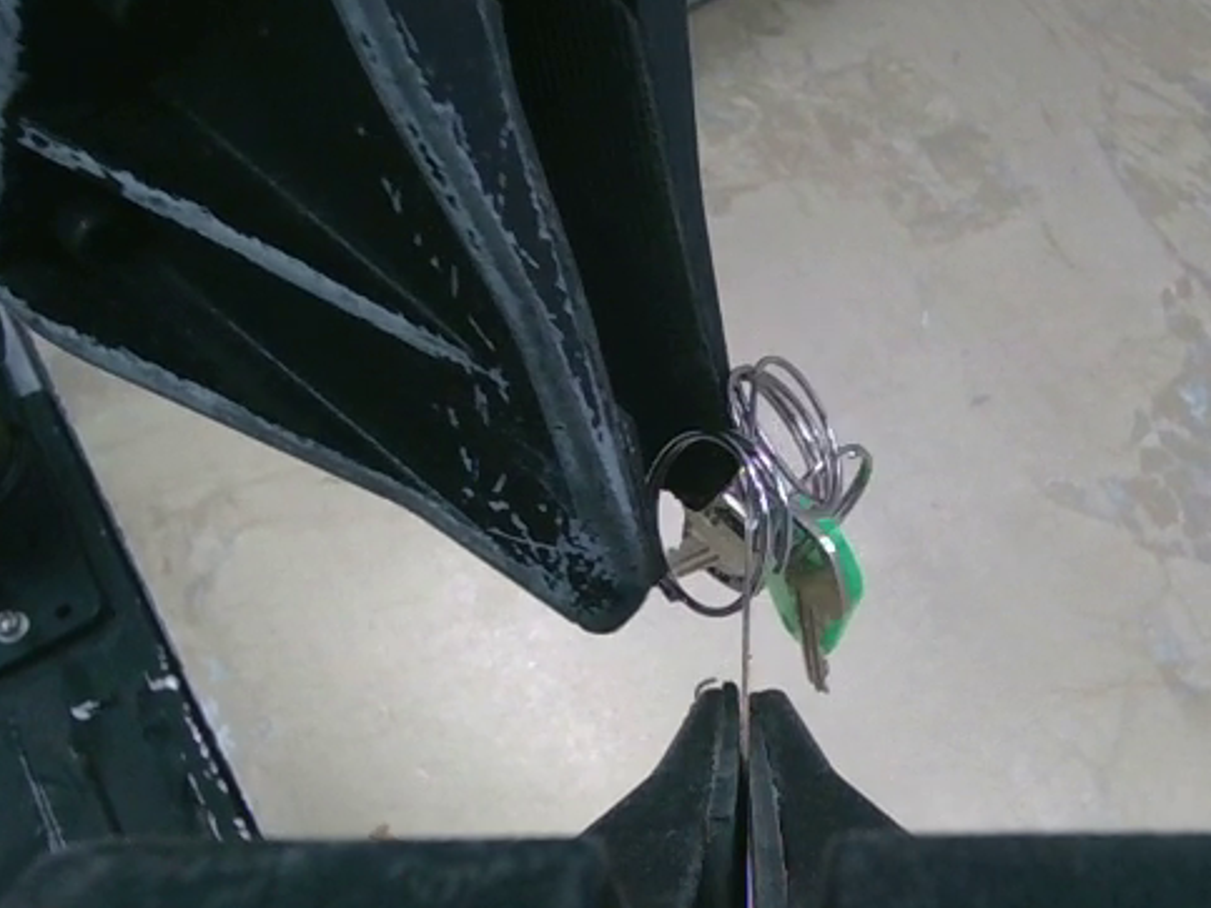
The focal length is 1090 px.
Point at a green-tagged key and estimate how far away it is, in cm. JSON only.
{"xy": [816, 590], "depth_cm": 15.1}
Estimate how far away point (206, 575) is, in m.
0.47
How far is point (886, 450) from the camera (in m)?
0.52
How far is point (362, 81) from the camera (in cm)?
10.2
